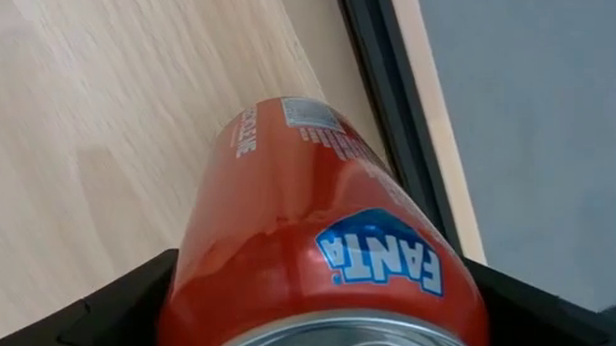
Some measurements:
The point at (486, 320) or the point at (525, 31): which one is nearer the camera? the point at (486, 320)
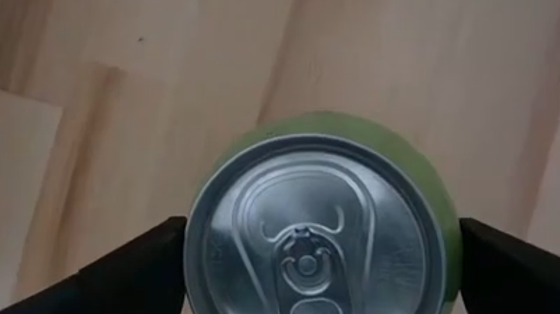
The point at (222, 212) or the point at (446, 186): which one is nearer the camera? the point at (222, 212)
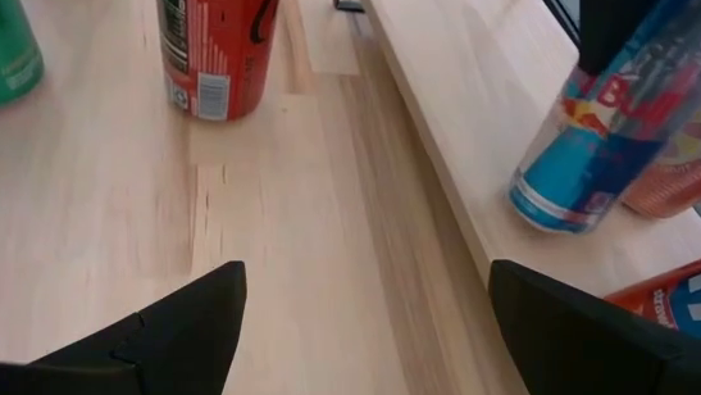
The point at (413, 191) or the point at (587, 137): which one is nearer the camera? the point at (587, 137)
